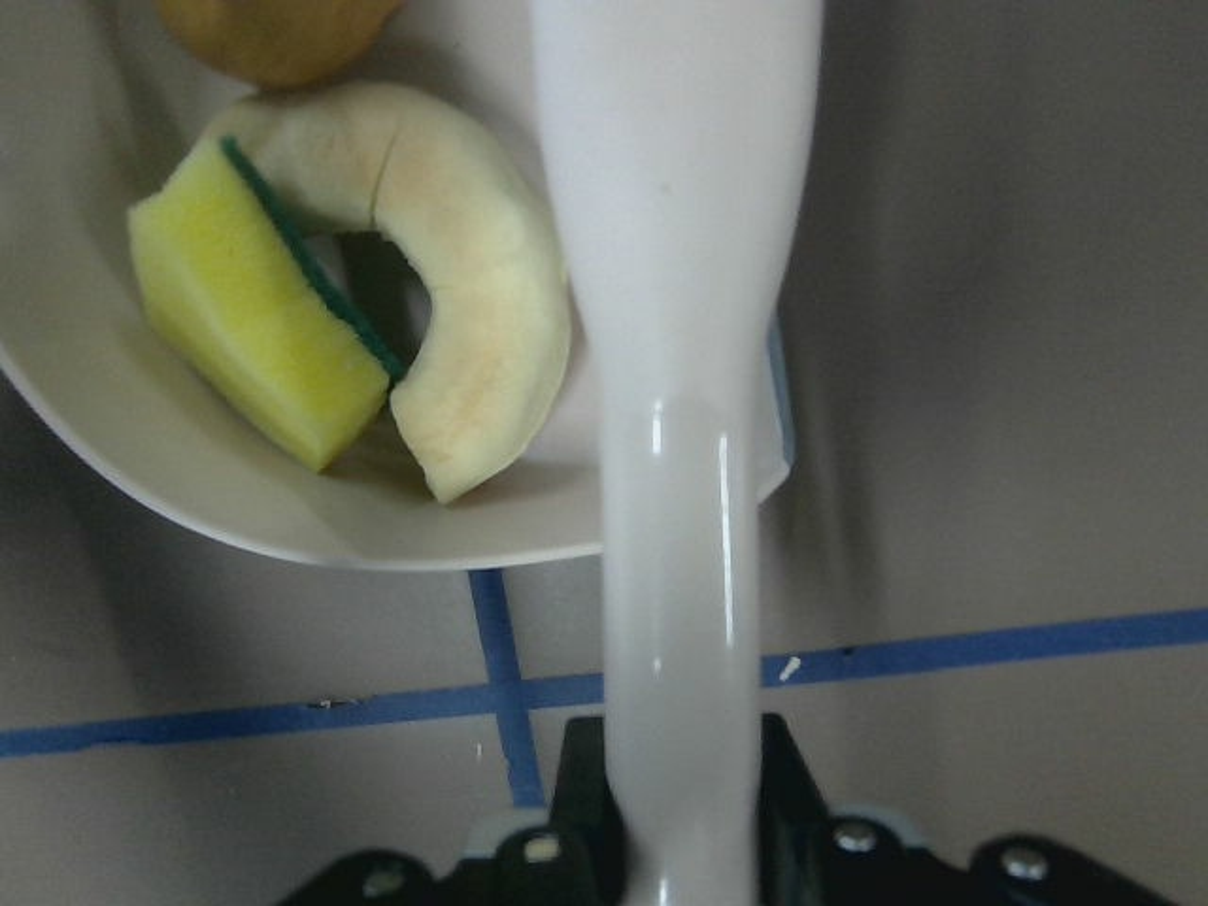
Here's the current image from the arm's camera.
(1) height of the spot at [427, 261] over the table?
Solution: Roughly 3.3 cm
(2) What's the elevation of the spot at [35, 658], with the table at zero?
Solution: Roughly 0.0 cm
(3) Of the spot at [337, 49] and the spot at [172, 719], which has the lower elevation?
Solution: The spot at [172, 719]
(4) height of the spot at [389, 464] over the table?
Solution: Roughly 2.3 cm
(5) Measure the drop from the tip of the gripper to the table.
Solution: Roughly 8.6 cm
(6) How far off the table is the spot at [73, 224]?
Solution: Roughly 2.7 cm
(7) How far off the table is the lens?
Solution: Roughly 22.8 cm
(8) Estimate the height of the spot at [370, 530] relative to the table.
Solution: Roughly 4.6 cm
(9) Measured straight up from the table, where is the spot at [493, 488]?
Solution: Roughly 2.4 cm
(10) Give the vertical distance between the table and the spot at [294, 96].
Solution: Roughly 2.7 cm
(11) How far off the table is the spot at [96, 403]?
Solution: Roughly 5.1 cm
